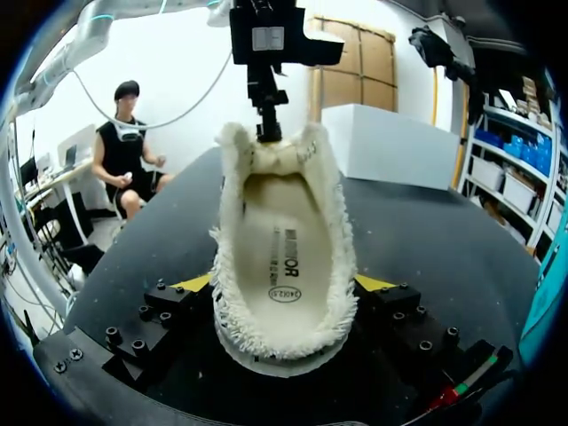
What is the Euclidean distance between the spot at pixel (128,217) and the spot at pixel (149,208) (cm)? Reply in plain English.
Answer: The distance is about 101.5 cm.
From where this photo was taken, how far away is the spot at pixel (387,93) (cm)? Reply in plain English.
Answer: I'd say 121.0 cm.
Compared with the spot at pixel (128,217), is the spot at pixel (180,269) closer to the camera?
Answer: yes
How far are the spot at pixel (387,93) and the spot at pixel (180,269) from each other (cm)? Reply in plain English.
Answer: About 180.1 cm, straight-line.
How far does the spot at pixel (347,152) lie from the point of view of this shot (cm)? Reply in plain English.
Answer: Roughly 33.4 cm from the viewpoint.
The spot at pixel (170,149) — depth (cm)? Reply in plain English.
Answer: Maybe 142.0 cm.
